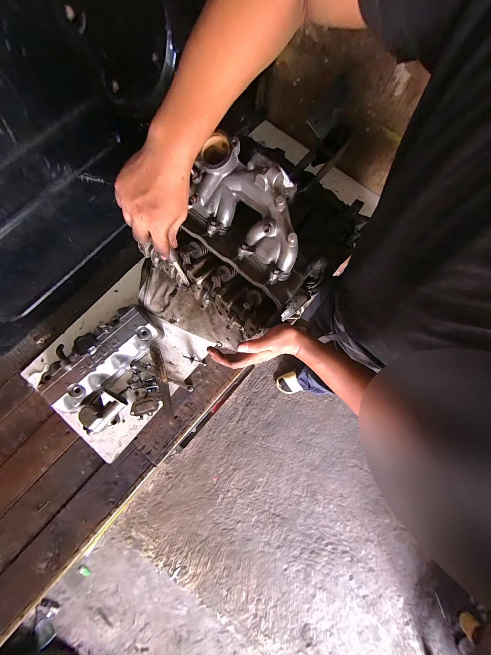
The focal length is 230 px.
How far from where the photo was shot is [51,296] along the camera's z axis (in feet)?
2.061

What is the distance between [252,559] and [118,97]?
69.06 inches

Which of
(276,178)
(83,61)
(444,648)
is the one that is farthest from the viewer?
(444,648)

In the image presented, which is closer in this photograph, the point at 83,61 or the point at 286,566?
the point at 83,61

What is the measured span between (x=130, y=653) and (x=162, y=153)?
2.021 meters

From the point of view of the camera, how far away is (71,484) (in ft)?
1.918

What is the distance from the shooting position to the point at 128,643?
1.110 metres

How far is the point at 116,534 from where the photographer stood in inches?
44.10

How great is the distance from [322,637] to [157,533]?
0.899 m

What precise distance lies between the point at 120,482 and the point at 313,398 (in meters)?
0.997

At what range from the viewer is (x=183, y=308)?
633 mm

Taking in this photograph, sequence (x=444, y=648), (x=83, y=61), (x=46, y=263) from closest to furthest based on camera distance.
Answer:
(x=83, y=61)
(x=46, y=263)
(x=444, y=648)

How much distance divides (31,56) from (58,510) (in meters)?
0.916

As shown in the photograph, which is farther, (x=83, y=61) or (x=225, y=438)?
(x=225, y=438)

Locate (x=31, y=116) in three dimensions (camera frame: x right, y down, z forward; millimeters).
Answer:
(-361, -357, 383)

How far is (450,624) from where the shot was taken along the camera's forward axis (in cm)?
104.1

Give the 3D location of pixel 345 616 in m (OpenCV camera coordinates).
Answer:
(0.468, 1.356, 1.064)

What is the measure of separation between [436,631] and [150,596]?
134.0 cm

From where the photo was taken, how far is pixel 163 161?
26.1 centimetres

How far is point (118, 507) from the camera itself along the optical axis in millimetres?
586

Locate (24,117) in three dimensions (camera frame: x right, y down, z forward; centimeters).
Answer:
(-36.8, -34.8, 37.6)

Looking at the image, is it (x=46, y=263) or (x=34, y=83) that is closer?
(x=34, y=83)

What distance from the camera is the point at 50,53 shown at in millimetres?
358
